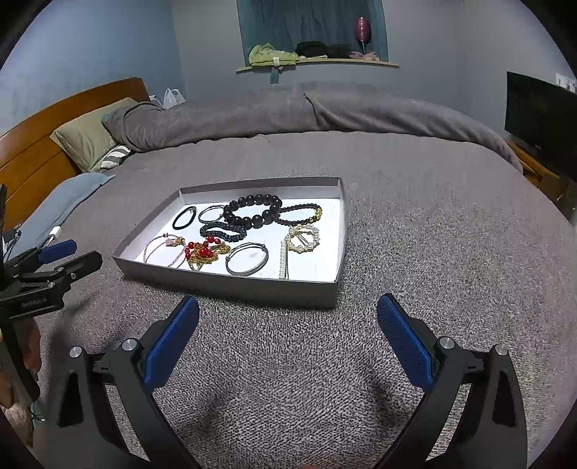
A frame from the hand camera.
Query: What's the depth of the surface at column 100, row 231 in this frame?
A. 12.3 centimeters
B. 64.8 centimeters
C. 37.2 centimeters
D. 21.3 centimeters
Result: C
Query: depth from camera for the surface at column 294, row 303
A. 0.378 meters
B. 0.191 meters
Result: B
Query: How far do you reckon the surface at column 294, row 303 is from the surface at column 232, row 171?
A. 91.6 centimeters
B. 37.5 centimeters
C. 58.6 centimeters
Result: B
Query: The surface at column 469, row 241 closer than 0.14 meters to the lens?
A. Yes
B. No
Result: B
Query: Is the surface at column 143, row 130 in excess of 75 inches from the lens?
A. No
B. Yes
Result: A
